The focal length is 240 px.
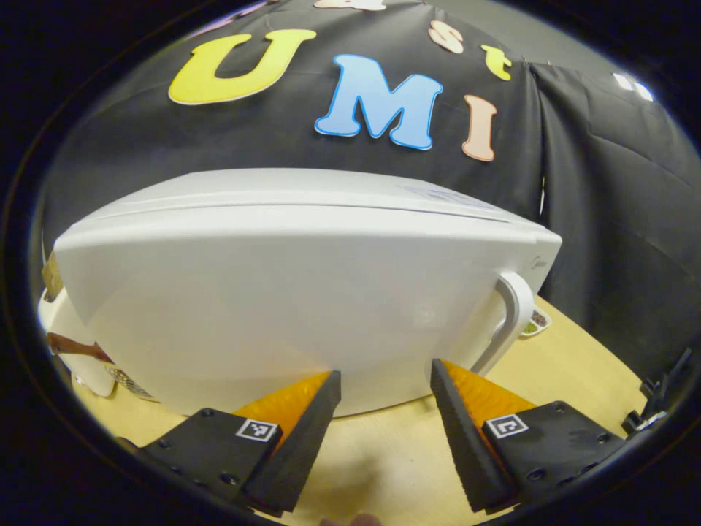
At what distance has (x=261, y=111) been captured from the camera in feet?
1.293

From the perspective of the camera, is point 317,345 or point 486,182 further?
point 486,182

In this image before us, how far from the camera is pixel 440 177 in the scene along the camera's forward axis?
66.4 cm

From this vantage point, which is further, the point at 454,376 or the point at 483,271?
the point at 483,271

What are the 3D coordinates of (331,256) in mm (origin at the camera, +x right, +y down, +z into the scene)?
(-8, -3, 105)

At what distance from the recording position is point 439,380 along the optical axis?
0.374 ft

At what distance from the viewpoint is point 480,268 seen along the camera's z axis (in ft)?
0.453

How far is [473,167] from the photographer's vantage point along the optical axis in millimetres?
679

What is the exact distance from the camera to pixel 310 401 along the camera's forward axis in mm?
100

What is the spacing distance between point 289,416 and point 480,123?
38.36 inches

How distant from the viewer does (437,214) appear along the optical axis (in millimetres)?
135

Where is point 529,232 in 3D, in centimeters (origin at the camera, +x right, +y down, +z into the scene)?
(14.5, -3.0, 14.9)

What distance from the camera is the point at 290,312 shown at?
11.4 cm

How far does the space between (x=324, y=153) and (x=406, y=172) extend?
25.1cm

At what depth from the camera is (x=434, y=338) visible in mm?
163

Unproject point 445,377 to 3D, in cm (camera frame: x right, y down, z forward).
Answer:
(5.3, 7.5, 11.1)

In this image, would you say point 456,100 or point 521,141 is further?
point 521,141

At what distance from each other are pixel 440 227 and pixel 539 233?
0.125 m

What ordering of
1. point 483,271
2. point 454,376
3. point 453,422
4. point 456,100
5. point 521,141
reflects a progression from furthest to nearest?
point 521,141, point 456,100, point 483,271, point 454,376, point 453,422

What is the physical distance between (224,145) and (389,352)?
54.0cm

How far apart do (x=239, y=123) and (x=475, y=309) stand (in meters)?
0.576

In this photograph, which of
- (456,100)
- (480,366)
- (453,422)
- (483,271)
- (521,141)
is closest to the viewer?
(453,422)

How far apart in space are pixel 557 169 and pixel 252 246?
1158 mm
